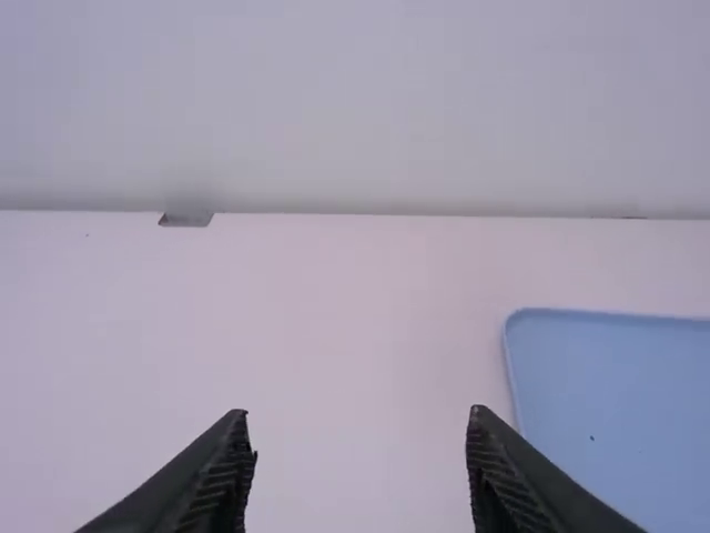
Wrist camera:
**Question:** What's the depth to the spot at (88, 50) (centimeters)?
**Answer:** 45.6 cm

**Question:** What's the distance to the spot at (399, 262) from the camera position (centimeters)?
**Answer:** 48.3 cm

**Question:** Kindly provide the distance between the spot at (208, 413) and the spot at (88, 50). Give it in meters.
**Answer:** 0.401 m

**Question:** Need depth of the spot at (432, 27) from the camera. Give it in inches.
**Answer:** 16.9 in

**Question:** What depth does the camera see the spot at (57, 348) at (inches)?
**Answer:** 15.4 in

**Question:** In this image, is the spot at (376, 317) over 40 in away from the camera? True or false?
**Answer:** False

